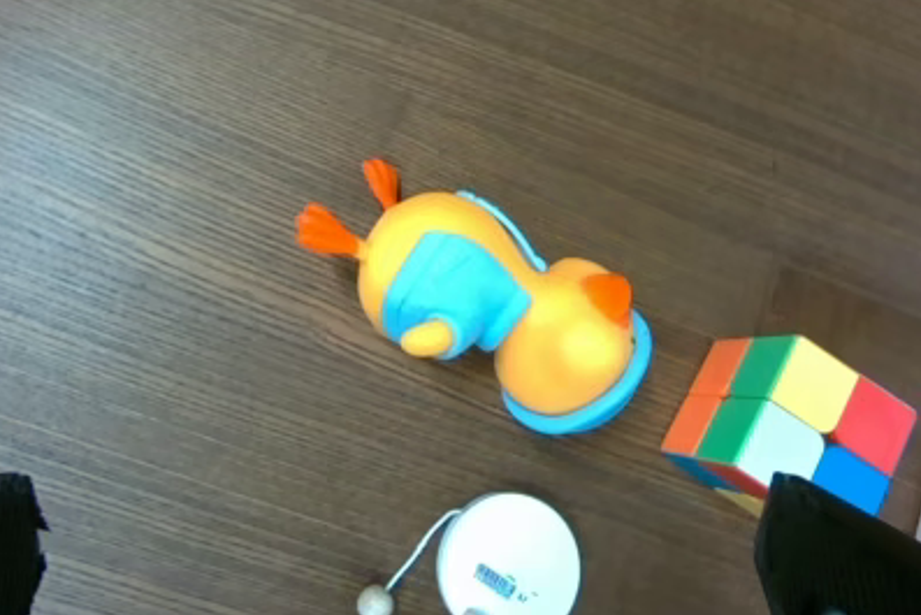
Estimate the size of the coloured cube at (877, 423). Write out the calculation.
Physical size ≈ 2.3 cm
Edge pixels: (861, 456), (891, 396)
Apparent size = √((891 - 861)² + (456 - 396)²) = 67 px
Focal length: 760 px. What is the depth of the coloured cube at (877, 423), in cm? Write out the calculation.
Distance from the camera = focal length × physical size / apparent size = 760 × 2.3 / 67 = 26.1 cm
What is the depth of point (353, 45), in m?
0.292
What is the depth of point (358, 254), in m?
0.241
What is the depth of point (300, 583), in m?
0.254
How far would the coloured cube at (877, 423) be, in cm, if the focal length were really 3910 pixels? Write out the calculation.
Distance from the camera = focal length × physical size / apparent size = 3910 × 2.3 / 67 = 134.2 cm
